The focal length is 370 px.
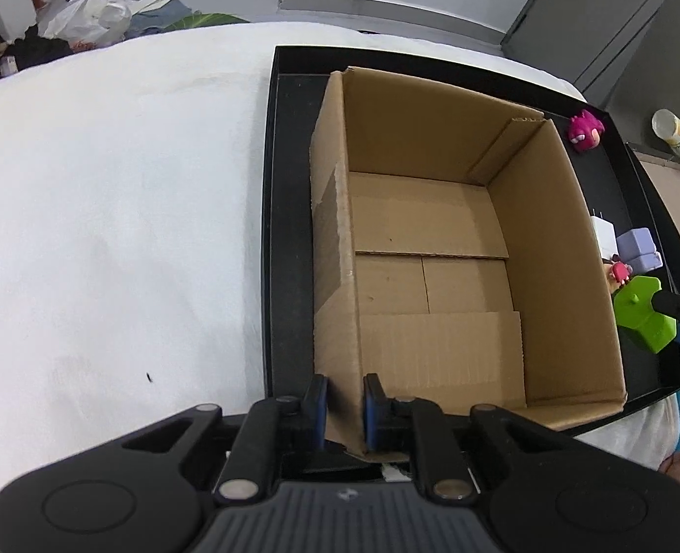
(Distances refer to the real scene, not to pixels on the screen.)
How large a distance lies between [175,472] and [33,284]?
0.806 feet

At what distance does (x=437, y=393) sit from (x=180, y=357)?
0.532ft

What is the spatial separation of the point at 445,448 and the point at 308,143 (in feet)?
0.865

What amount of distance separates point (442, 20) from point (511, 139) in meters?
1.337

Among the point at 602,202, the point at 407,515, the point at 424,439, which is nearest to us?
the point at 407,515

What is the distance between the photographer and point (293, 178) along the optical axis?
0.886 ft

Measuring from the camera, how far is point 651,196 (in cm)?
37.6

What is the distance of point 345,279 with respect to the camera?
147mm

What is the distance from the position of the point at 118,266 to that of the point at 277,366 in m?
0.131

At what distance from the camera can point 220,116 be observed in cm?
28.0

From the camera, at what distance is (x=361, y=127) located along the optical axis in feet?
0.733

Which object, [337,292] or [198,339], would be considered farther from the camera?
[198,339]

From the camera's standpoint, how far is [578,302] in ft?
0.621

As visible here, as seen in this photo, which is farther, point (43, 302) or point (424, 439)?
point (43, 302)

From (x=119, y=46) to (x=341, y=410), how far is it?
1.425 ft

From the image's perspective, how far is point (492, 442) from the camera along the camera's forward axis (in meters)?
0.072

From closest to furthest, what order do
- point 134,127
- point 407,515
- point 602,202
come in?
point 407,515, point 134,127, point 602,202

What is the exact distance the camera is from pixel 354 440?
0.124 metres

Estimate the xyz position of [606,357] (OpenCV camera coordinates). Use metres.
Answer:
(0.151, 0.044, 0.163)

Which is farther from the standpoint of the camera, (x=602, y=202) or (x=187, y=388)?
(x=602, y=202)

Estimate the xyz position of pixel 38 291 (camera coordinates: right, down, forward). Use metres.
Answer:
(-0.223, 0.008, 0.201)

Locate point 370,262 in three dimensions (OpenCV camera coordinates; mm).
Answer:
(20, -10, 244)

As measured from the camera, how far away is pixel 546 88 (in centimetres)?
33.7
